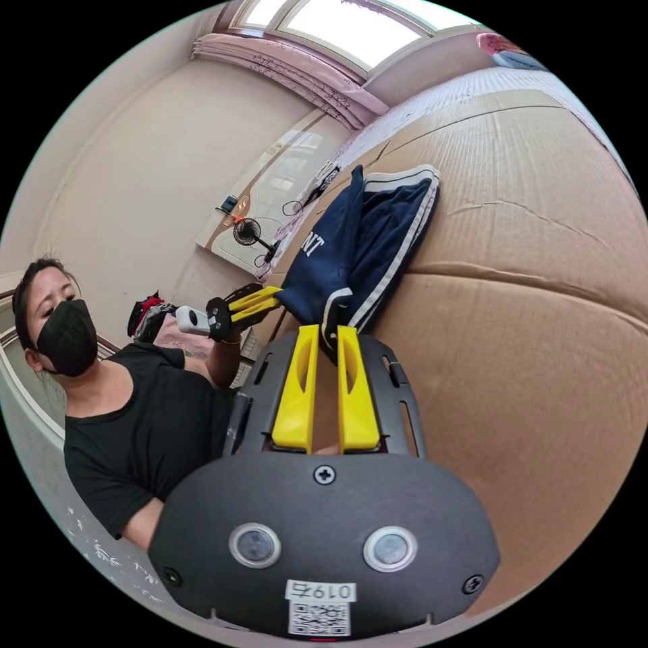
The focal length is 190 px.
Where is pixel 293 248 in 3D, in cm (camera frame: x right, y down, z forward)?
(-19.0, -45.0, 103.2)

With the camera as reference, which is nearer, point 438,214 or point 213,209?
point 438,214

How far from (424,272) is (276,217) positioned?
205.9 centimetres

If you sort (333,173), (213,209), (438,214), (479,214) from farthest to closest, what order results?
(213,209) > (333,173) > (438,214) > (479,214)

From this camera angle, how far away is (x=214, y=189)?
1.626 m

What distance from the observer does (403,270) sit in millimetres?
277

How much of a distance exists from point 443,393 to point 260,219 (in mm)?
2199

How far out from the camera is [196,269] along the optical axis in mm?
1774

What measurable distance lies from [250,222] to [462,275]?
1.737m

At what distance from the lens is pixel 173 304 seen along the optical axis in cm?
174.5

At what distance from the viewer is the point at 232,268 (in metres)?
1.915

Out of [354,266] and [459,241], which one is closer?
[459,241]

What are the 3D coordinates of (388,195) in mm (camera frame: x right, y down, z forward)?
(131, -276, 331)

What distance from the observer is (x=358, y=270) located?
0.964ft

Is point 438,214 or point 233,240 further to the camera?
point 233,240

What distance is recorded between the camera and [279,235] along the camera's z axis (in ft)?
5.467

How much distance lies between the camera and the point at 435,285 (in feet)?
0.735

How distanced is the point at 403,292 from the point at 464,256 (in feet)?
0.334

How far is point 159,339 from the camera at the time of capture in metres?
1.294

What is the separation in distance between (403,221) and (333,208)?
0.857 feet

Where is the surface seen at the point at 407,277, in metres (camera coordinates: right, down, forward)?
(0.125, -0.077, 0.271)

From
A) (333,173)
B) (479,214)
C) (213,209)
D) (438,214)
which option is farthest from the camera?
(213,209)

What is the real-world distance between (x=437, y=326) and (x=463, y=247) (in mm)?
120
